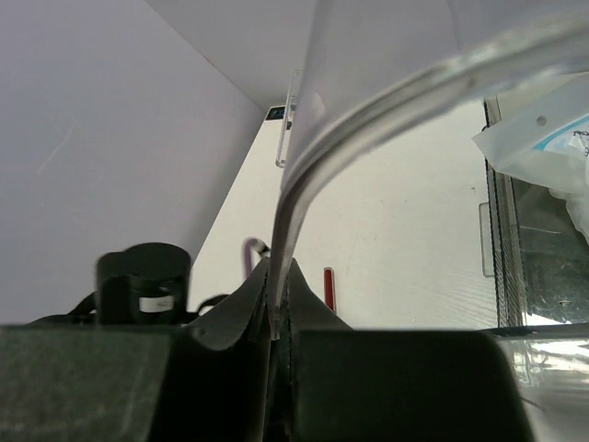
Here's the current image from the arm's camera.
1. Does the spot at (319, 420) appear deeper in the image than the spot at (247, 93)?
no
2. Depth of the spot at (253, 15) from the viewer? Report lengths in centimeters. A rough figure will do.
58 centimetres
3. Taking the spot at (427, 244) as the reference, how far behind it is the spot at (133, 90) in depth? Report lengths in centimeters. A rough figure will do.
21 centimetres
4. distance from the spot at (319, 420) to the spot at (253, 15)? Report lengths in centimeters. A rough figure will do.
66 centimetres
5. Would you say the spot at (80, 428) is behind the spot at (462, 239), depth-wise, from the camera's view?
no
